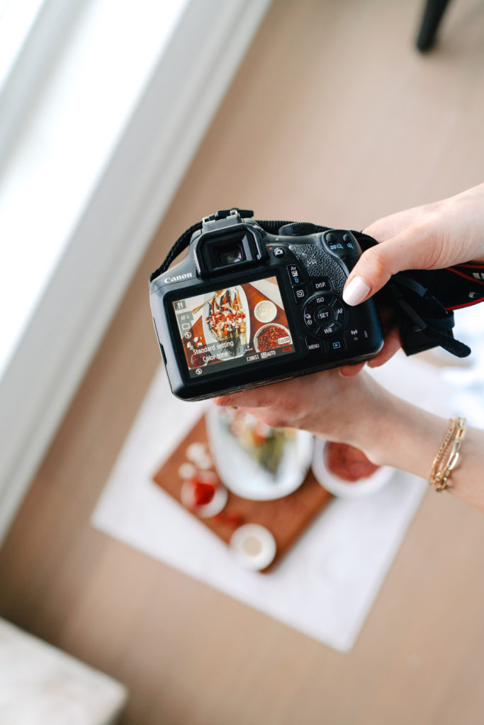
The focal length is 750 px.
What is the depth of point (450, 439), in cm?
48.8
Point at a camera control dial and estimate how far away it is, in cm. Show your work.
Location: (324, 314)
Endpoints: (307, 301), (341, 328)
Apparent span = √((341 − 307)² + (328 − 301)²) = 43 px
True span ≈ 2.5 cm
Depth = focal length × true span / apparent span = 750 × 2.5 / 43 = 43.6 cm
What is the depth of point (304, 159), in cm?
72.4
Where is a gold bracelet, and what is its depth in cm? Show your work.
Location: (448, 454)
Endpoints: (435, 490), (460, 417)
Apparent span = √((460 − 435)² + (490 − 417)²) = 77 px
True span ≈ 5.0 cm
Depth = focal length × true span / apparent span = 750 × 5.0 / 77 = 48.7 cm
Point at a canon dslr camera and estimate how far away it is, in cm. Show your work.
Location: (259, 304)
Endpoints: (154, 320), (371, 300)
Apparent span = √((371 − 154)² + (320 − 300)²) = 218 px
True span ≈ 12.3 cm
Depth = focal length × true span / apparent span = 750 × 12.3 / 218 = 42.3 cm
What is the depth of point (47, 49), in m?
0.599
